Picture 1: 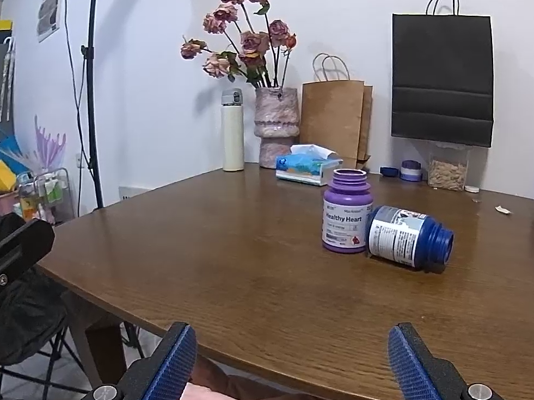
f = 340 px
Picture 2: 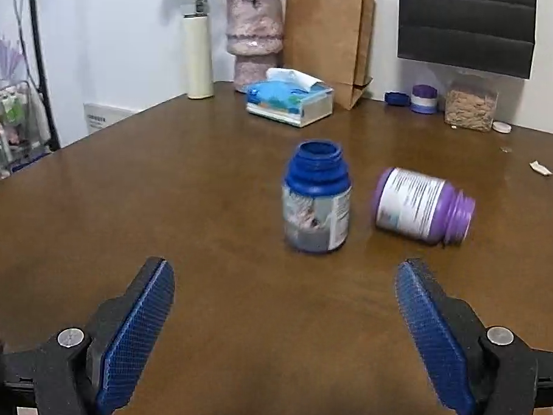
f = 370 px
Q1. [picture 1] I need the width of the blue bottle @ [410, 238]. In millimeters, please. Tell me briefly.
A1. 65 millimeters, roughly.

